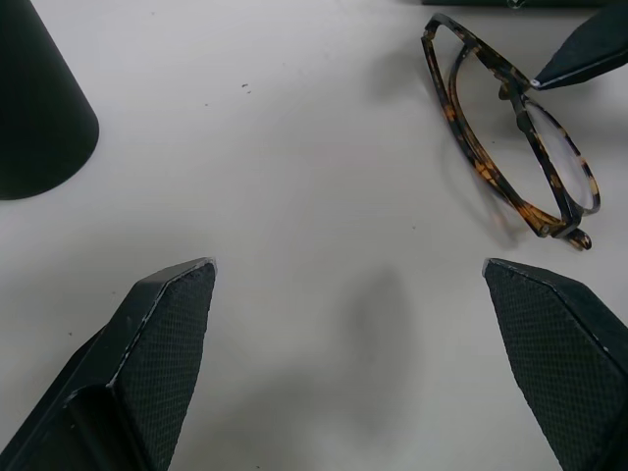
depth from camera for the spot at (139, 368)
About 62 mm from the camera.
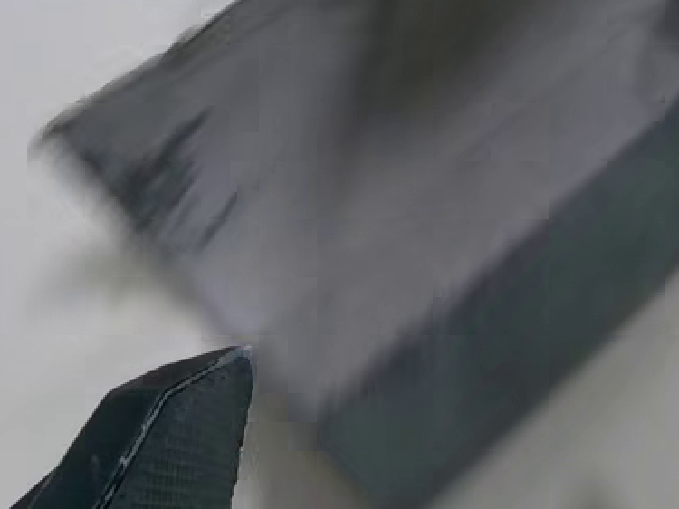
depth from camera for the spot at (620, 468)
About 116 mm from the camera.
